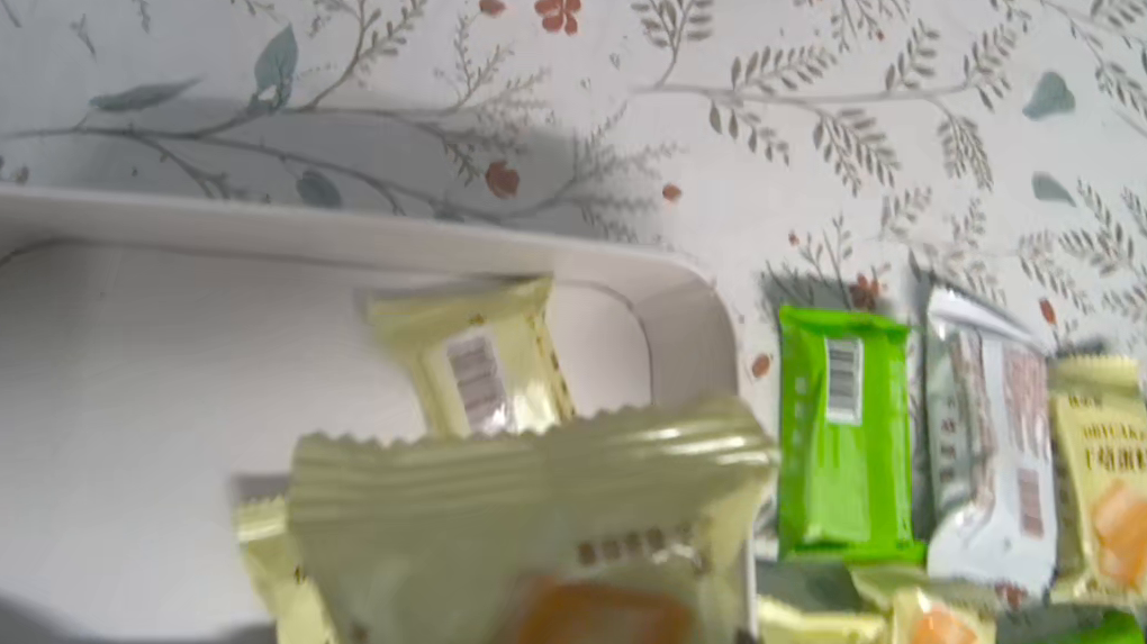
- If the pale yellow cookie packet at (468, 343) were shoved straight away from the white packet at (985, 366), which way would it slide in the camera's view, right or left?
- left
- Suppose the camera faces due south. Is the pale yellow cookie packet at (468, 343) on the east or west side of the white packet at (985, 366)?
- east
